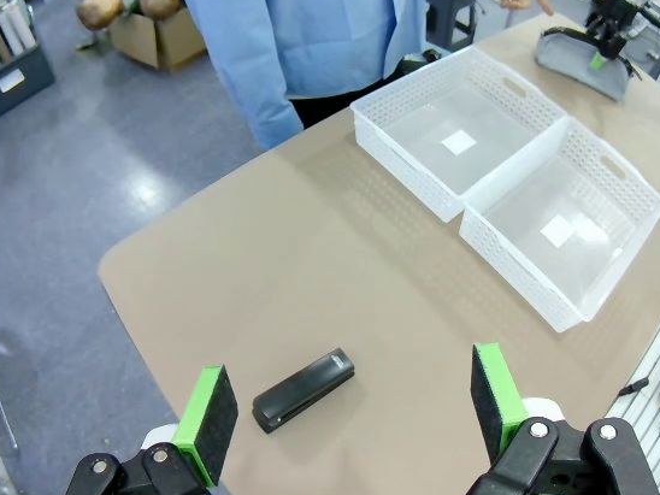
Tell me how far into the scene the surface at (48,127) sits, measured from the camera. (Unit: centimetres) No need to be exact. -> 199 cm.
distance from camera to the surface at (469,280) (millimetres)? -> 548 mm.
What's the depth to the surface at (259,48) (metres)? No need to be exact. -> 0.58 m.
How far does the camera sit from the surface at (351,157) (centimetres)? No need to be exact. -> 65 cm.
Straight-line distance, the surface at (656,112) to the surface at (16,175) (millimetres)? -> 2582 mm.
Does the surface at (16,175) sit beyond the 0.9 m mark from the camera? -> Yes.
